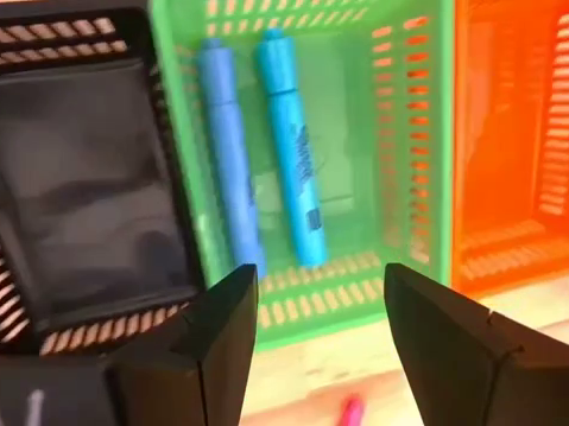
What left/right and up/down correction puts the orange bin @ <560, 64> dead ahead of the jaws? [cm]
Right 14.7 centimetres; up 6.3 centimetres
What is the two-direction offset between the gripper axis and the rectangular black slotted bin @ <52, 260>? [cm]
Left 13.1 centimetres; down 3.2 centimetres
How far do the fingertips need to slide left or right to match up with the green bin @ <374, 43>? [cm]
Right 3.2 centimetres
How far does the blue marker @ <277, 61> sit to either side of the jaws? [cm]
Left 1.6 centimetres
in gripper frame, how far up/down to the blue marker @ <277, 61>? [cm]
Up 6.3 centimetres
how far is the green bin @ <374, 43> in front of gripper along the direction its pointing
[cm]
11.5 centimetres
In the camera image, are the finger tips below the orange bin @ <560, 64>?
Yes
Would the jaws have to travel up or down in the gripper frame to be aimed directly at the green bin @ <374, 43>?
Up
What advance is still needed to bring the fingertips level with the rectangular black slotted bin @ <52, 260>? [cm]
7.9 centimetres
